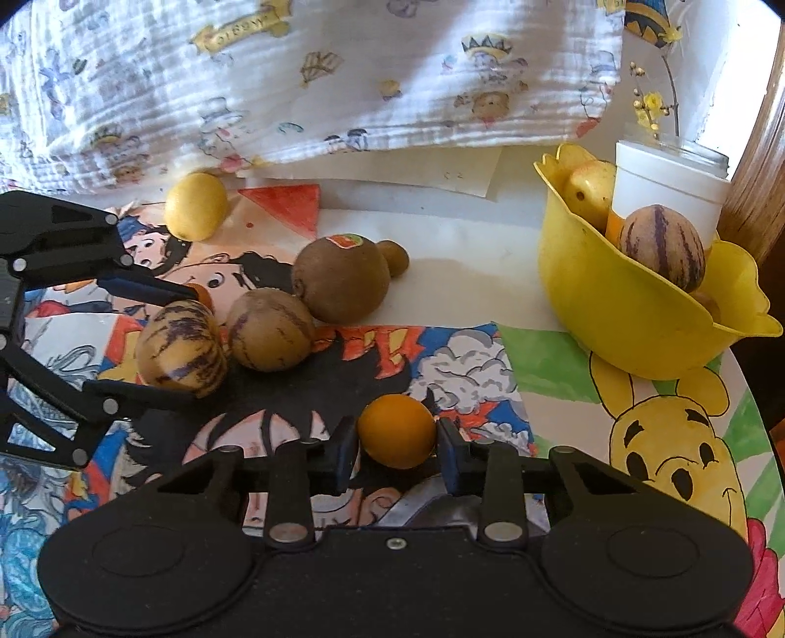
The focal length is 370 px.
### Would a stick that only spans the distance from the camera to the small orange at 396,428 be long enough to touch the larger yellow-green fruit at 197,202 from the camera?
no

### To push the small orange at 396,428 toward the larger yellow-green fruit at 197,202, should I put my hand on the left or right side of the small orange at 396,428, as seen from the camera?
right

### Is the sign of range_to(the small orange at 396,428) minus range_to(the larger yellow-green fruit at 197,202) negative or positive?
negative

### With the photo rotated by two full turns, is the small orange at 396,428 to the left or right of the larger yellow-green fruit at 197,202?
right

